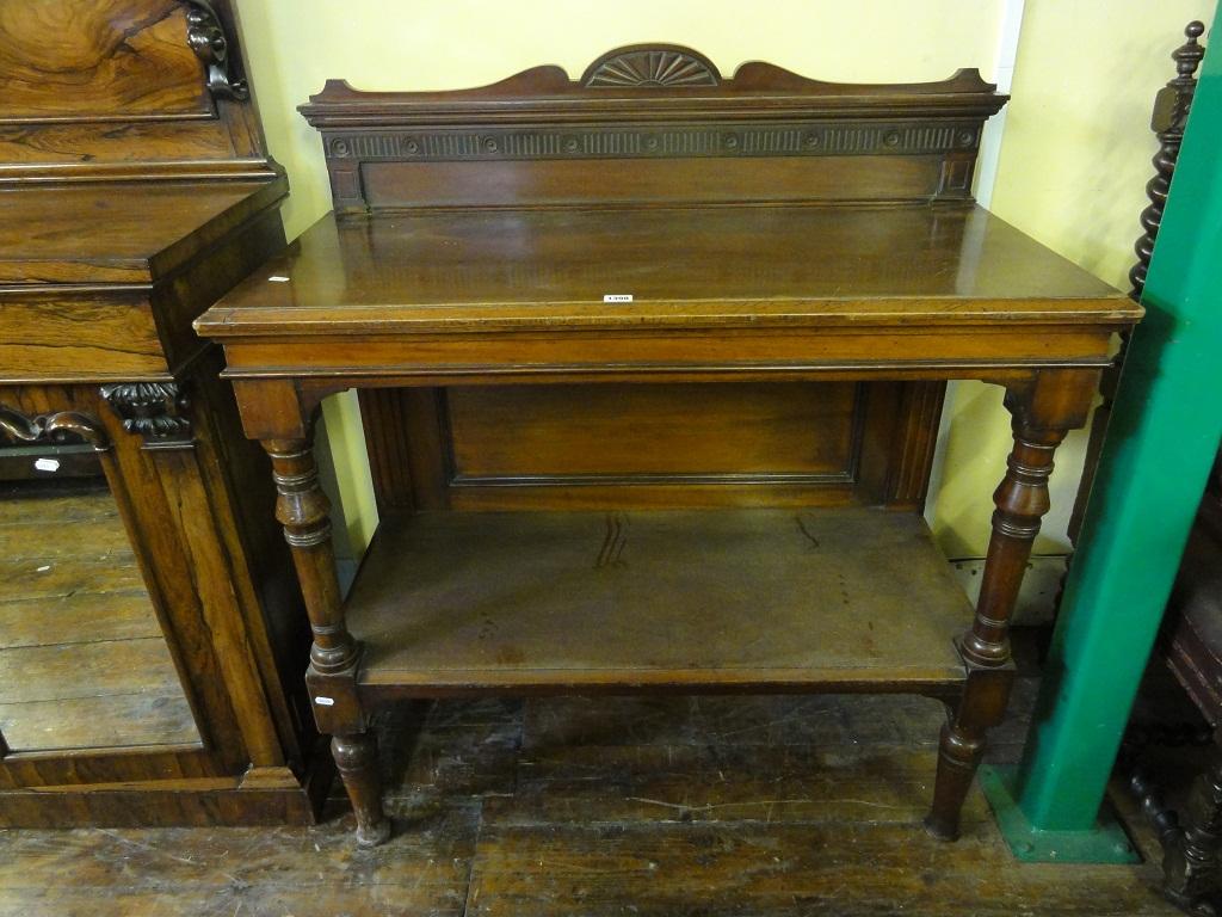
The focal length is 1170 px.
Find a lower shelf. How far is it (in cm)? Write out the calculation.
Pixel: (655, 602)
Endpoints: (352, 602), (968, 607)
Size in the image = sqrt((968 - 352)^2 + (607 - 602)^2) = 616 px
True size ≈ 82.9 cm
Depth = focal length * true size / size in the image = 1170 * 82.9 / 616 = 157.5 cm
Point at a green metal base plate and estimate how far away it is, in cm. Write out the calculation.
Pixel: (1053, 842)
Endpoints: (980, 787), (1139, 862)
Size in the image = sqrt((1139 - 980)^2 + (862 - 787)^2) = 176 px
True size ≈ 23.9 cm
Depth = focal length * true size / size in the image = 1170 * 23.9 / 176 = 158.9 cm
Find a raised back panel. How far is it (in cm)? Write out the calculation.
Pixel: (654, 139)
Endpoints: (326, 143), (1001, 104)
Size in the image = sqrt((1001 - 326)^2 + (143 - 104)^2) = 676 px
True size ≈ 90.3 cm
Depth = focal length * true size / size in the image = 1170 * 90.3 / 676 = 156.3 cm
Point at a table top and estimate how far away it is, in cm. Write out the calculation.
Pixel: (659, 270)
Endpoints: (204, 314), (1128, 300)
Size in the image = sqrt((1128 - 204)^2 + (314 - 300)^2) = 924 px
True size ≈ 104.7 cm
Depth = focal length * true size / size in the image = 1170 * 104.7 / 924 = 132.6 cm
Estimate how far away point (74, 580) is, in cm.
152.5
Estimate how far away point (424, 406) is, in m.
1.712
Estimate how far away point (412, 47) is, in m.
1.556
